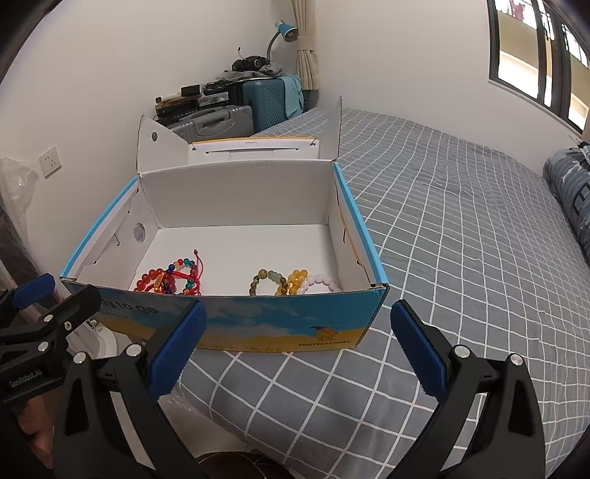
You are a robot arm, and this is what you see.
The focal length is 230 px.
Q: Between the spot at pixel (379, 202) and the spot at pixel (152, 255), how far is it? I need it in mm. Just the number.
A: 472
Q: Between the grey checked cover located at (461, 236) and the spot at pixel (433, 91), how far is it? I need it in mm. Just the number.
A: 944
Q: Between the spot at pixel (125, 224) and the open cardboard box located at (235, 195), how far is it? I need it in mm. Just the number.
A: 193
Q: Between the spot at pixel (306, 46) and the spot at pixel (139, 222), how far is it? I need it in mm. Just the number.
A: 1231
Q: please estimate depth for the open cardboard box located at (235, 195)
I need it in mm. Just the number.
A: 355
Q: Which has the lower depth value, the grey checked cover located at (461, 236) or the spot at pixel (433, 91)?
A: grey checked cover located at (461, 236)
